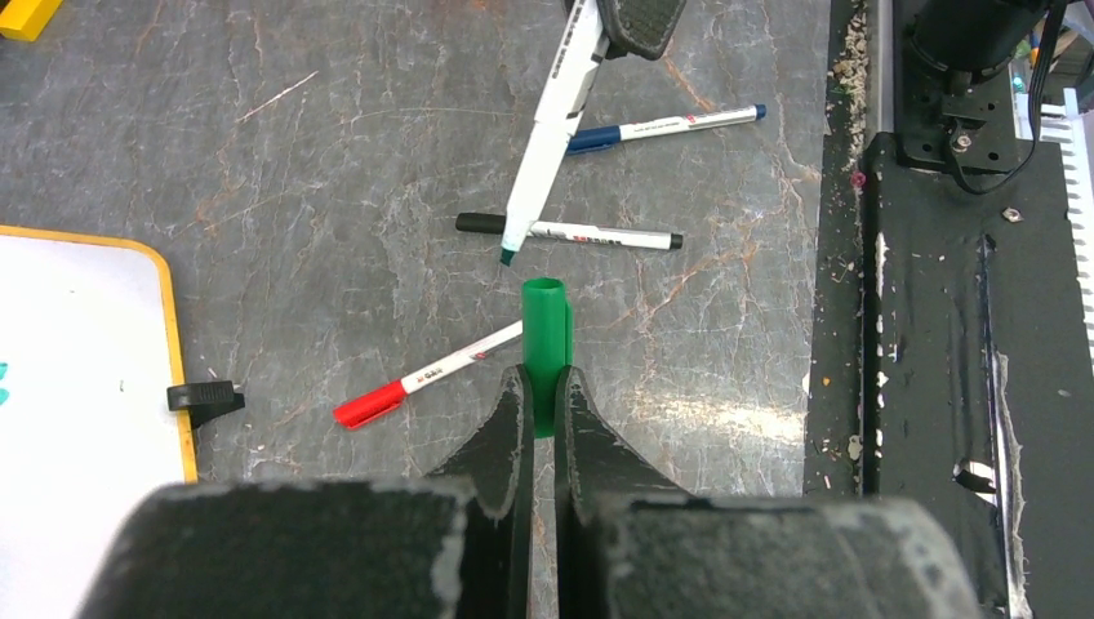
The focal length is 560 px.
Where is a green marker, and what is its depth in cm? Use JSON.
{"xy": [548, 315], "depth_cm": 13.6}
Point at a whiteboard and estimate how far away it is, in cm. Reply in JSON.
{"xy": [97, 444], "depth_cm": 27.3}
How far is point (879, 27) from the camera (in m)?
0.406
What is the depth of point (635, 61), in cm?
40.5
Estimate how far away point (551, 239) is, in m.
0.356
